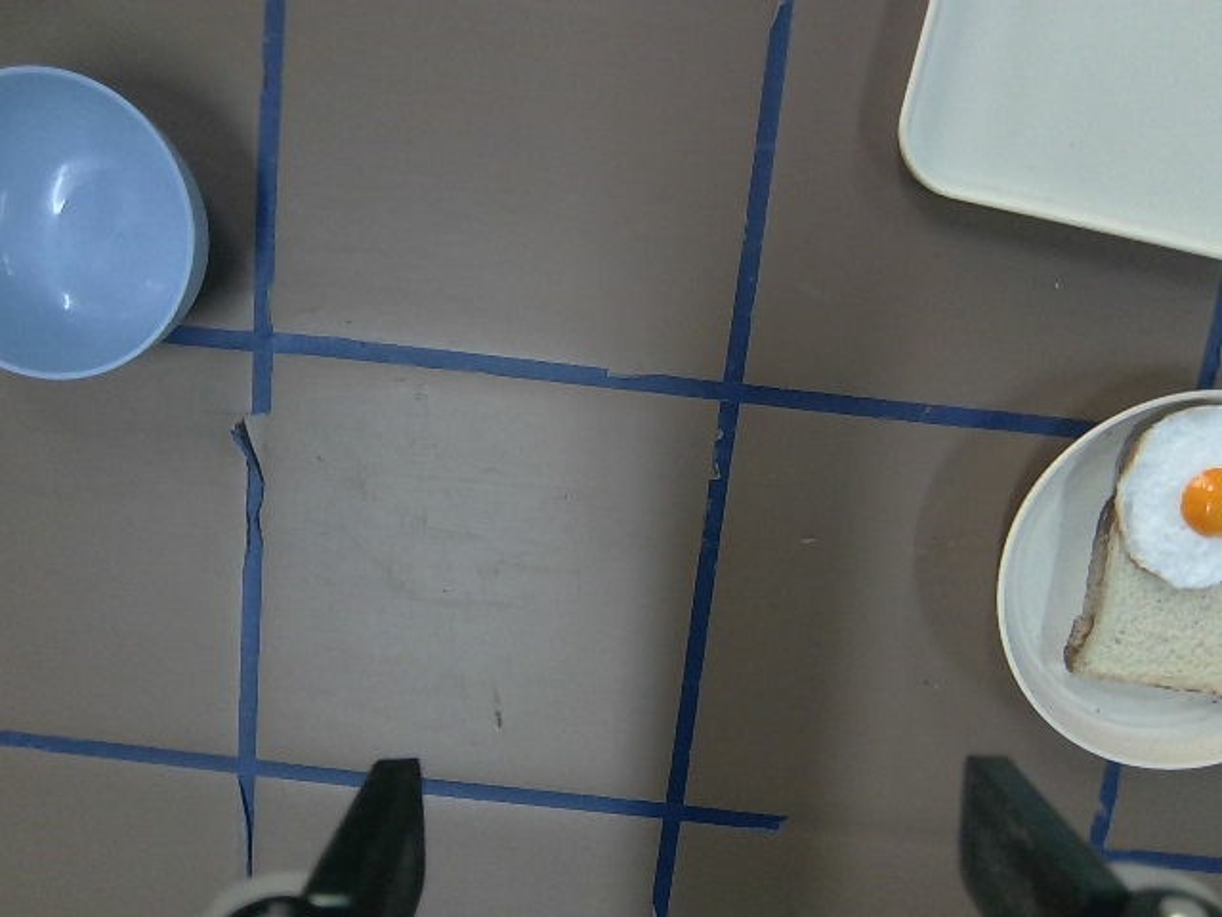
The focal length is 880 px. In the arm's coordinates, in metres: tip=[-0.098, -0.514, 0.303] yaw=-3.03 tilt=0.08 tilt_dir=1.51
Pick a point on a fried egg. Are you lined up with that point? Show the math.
Fried egg: pixel (1169, 488)
Going straight down, the gripper lands at: (647, 466)
Error right in the image: about 0.255 m
Error up in the image: about -0.008 m
Image right, in the arm's axes = (cos(yaw), sin(yaw)) = (cos(-3.03), sin(-3.03)) = (-0.994, -0.111)
Image up, in the arm's axes = (-sin(yaw), cos(yaw)) = (0.111, -0.994)
Move = error right * image right + error up * image up = 0.255 * (-0.994, -0.111) + (-0.008) * (0.111, -0.994) = (-0.254, -0.020) m
Goal = tip + move = (-0.098, -0.514) + (-0.254, -0.020) = (-0.352, -0.534) m
Length of the move = sqrt((-0.254)^2 + (-0.020)^2) = 0.255 m
Lined up (within 0.02 m)? 0.255 >= 0.02, so no
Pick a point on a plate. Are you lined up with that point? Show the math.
Plate: pixel (1142, 726)
Going straight down, the gripper lands at: (647, 466)
Error right in the image: about 0.266 m
Error up in the image: about -0.144 m
Image right, in the arm's axes = (cos(yaw), sin(yaw)) = (cos(-3.03), sin(-3.03)) = (-0.994, -0.111)
Image up, in the arm's axes = (-sin(yaw), cos(yaw)) = (0.111, -0.994)
Move = error right * image right + error up * image up = 0.266 * (-0.994, -0.111) + (-0.144) * (0.111, -0.994) = (-0.280, 0.114) m
Goal = tip + move = (-0.098, -0.514) + (-0.280, 0.114) = (-0.378, -0.400) m
Length of the move = sqrt((-0.280)^2 + 0.114^2) = 0.302 m
Lined up (within 0.02 m)? 0.302 >= 0.02, so no
